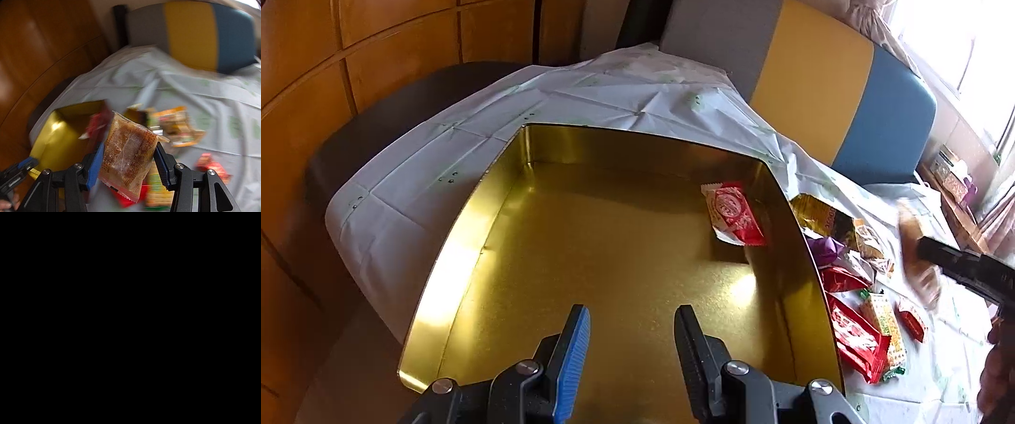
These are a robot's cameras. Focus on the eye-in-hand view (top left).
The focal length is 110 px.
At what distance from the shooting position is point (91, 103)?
0.32 m

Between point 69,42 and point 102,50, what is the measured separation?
467mm

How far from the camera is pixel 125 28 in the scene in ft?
3.00

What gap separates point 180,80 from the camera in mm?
356

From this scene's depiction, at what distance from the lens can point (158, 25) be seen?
2.284 ft

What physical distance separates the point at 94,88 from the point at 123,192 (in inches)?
17.83

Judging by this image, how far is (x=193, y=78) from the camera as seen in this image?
350 millimetres

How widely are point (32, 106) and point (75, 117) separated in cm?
69.4

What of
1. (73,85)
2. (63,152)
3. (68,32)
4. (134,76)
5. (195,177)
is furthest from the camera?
(68,32)

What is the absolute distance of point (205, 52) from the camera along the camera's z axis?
0.62 meters

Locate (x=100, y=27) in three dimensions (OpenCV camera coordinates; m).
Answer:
(-0.381, -1.034, 1.161)

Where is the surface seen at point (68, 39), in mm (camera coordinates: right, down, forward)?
(-613, -688, 873)

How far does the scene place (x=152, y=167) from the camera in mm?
177

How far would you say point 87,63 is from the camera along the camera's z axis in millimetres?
1139

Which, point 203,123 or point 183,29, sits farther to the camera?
point 183,29

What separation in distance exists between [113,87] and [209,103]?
338mm

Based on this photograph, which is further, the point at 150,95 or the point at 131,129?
the point at 150,95

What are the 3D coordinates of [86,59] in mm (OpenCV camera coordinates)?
(-488, -524, 1117)

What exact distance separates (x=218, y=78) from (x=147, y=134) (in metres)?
0.79

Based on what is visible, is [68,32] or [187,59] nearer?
[187,59]

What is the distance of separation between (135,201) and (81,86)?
1.857ft

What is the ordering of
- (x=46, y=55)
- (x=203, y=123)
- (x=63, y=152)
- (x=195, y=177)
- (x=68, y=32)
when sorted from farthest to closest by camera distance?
(x=68, y=32), (x=46, y=55), (x=63, y=152), (x=203, y=123), (x=195, y=177)

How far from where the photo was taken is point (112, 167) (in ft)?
0.33
